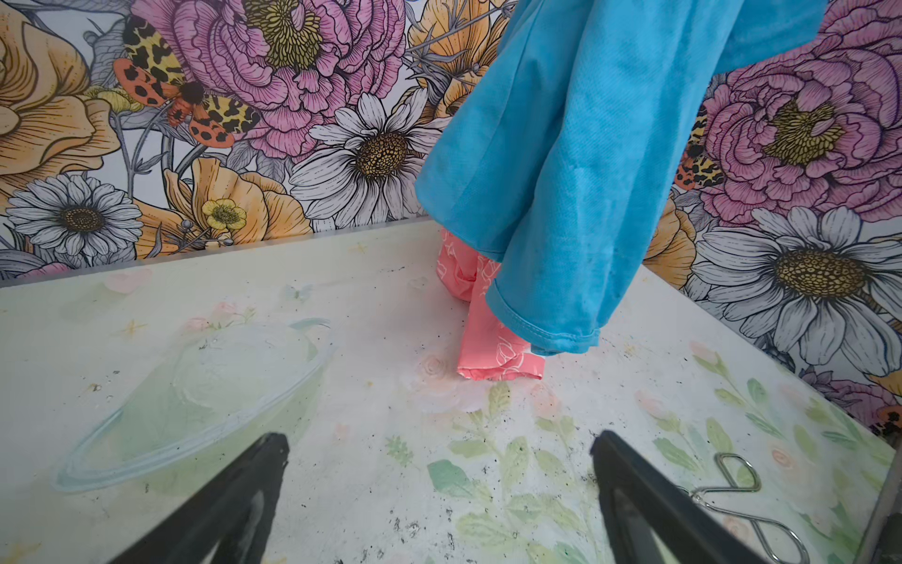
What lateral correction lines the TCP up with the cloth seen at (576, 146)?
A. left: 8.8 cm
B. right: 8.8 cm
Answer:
B
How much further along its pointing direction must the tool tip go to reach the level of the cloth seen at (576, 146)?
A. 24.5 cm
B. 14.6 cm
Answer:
B
